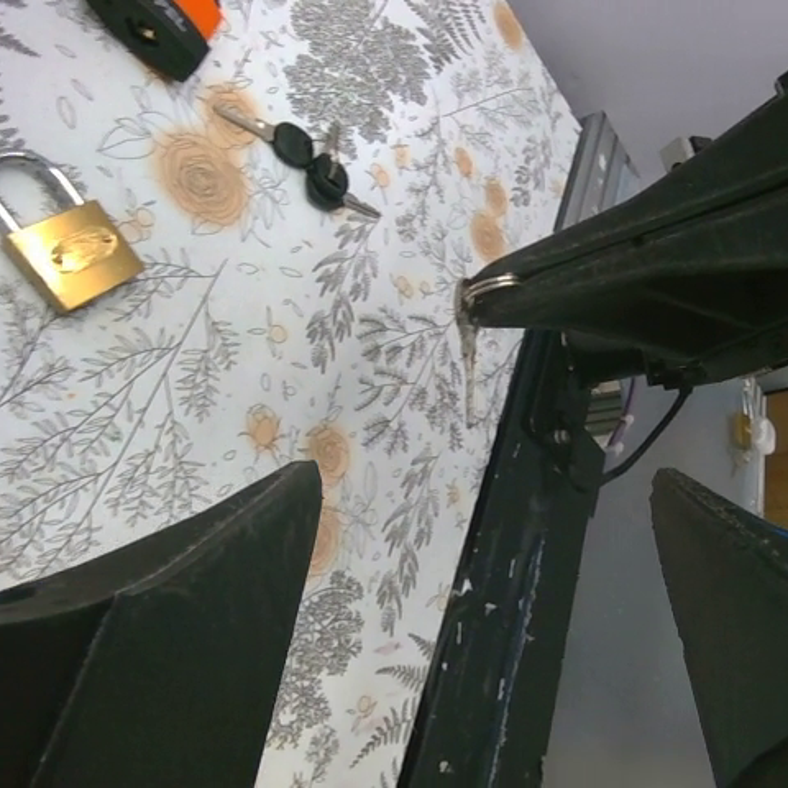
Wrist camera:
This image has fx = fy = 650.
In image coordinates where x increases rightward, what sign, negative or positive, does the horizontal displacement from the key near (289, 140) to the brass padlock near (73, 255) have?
negative
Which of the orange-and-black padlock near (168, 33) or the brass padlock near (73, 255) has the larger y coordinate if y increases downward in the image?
the brass padlock
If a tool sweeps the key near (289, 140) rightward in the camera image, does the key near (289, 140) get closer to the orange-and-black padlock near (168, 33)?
no
